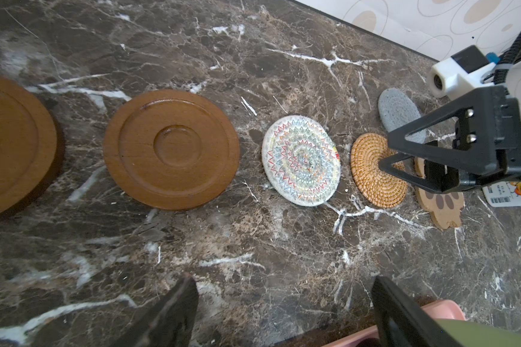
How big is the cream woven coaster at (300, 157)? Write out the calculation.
Physical span ~ 10.6 cm
Edges: (281, 118), (321, 204)
Span in pixels = sqrt((321 - 281)**2 + (204 - 118)**2) = 95 px
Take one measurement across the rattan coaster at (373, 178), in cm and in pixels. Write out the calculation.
Physical span ~ 10.5 cm
Edges: (361, 135), (391, 207)
Span in pixels = sqrt((391 - 361)**2 + (207 - 135)**2) = 78 px
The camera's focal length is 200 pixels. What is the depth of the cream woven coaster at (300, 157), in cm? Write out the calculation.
Distance from the camera = focal length * physical span / span in pixels = 200 * 10.6 / 95 = 22.3 cm
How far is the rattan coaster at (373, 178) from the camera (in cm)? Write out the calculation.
Distance from the camera = focal length * physical span / span in pixels = 200 * 10.5 / 78 = 26.9 cm
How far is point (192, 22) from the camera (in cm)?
23.6
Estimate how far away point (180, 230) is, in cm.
17.7
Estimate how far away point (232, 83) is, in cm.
23.7
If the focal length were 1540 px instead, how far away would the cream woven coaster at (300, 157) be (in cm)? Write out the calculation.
Distance from the camera = focal length * physical span / span in pixels = 1540 * 10.6 / 95 = 171.8 cm
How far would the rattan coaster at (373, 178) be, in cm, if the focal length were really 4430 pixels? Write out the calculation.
Distance from the camera = focal length * physical span / span in pixels = 4430 * 10.5 / 78 = 596.3 cm
